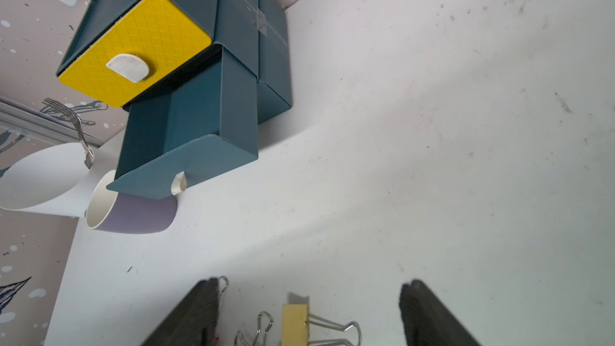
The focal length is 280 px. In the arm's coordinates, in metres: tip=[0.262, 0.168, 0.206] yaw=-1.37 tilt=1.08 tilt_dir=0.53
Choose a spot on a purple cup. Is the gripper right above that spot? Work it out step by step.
Purple cup: pixel (121, 213)
Where the gripper would land: (427, 303)
Error right in the image ≈ -0.376 m
Error up in the image ≈ 0.103 m
Image right, in the arm's axes = (cos(yaw), sin(yaw)) = (cos(-1.37), sin(-1.37)) = (0.199, -0.980)
Image up, in the arm's axes = (-sin(yaw), cos(yaw)) = (0.980, 0.199)
Move = error right · image right + error up · image up = -0.376 · (0.199, -0.980) + 0.103 · (0.980, 0.199) = (0.026, 0.389) m
Goal = tip + move = (0.262, 0.168) + (0.026, 0.389) = (0.288, 0.557) m
Distance to move = √(0.026² + 0.389²) = 0.390 m
Lined up (within 0.02 m)? 0.390 ≥ 0.02, so no
